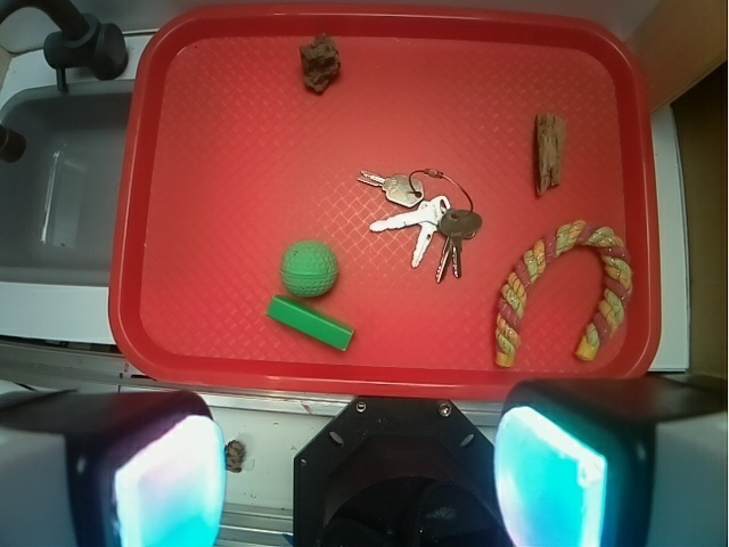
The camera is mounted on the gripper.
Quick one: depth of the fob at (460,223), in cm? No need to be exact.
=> Maybe 31 cm.
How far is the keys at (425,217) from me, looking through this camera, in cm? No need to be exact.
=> The keys at (425,217) sits about 32 cm away.
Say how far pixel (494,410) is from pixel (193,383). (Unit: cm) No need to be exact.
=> Just about 25 cm.
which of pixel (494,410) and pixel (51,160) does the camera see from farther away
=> Pixel (51,160).
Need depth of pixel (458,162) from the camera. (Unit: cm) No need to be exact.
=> Estimated at 32 cm.
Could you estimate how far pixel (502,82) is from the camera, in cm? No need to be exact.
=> 33 cm from the camera.
